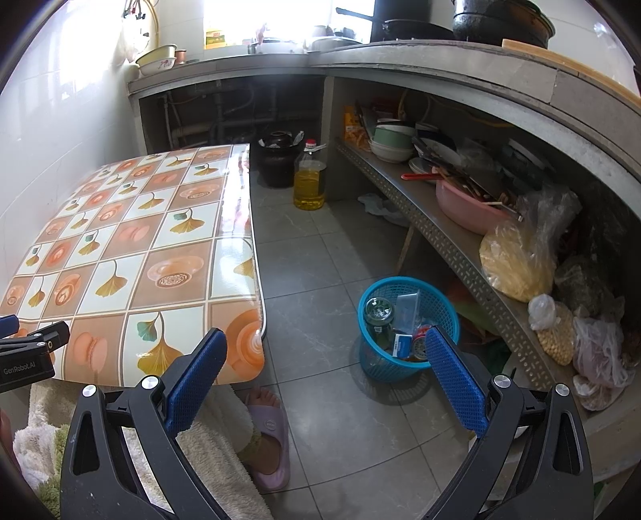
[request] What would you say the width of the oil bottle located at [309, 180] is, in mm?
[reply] It's about 145 millimeters across.
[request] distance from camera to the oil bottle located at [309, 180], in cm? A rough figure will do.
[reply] The oil bottle located at [309, 180] sits about 114 centimeters away.
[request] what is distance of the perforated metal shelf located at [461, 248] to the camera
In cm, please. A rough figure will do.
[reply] 49 centimeters, roughly.
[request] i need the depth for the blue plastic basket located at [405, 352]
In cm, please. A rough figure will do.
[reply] I'd estimate 45 centimeters.
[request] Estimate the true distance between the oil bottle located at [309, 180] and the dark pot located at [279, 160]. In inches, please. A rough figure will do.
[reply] My estimate is 10 inches.
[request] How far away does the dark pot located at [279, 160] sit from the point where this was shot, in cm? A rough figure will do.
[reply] Its depth is about 122 centimeters.
